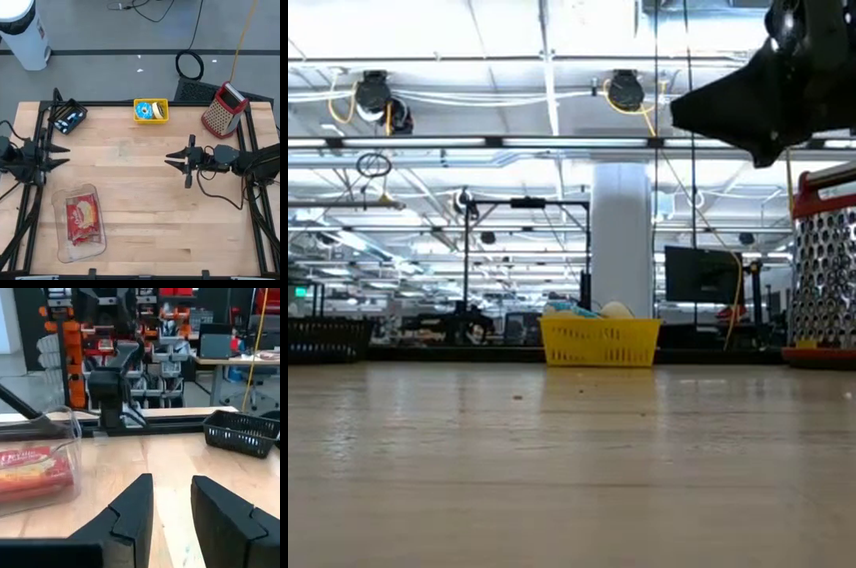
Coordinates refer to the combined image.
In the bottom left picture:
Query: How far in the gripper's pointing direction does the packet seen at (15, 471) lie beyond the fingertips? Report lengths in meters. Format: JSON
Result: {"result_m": 0.239}
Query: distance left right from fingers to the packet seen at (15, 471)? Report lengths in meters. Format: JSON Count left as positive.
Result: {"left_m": 0.195}
